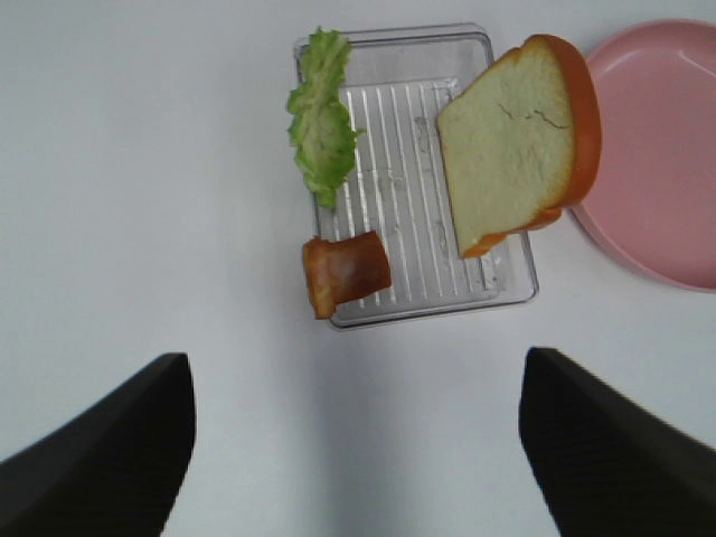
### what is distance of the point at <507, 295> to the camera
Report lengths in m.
roughly 0.390 m

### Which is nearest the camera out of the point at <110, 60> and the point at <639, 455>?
the point at <639, 455>

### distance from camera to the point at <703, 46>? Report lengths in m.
roughly 0.432 m

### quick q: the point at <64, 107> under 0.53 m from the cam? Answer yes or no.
yes

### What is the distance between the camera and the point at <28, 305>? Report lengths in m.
roughly 0.354 m

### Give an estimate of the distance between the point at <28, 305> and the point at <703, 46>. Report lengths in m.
roughly 0.520 m

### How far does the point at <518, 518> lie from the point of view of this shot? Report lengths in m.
roughly 0.360 m

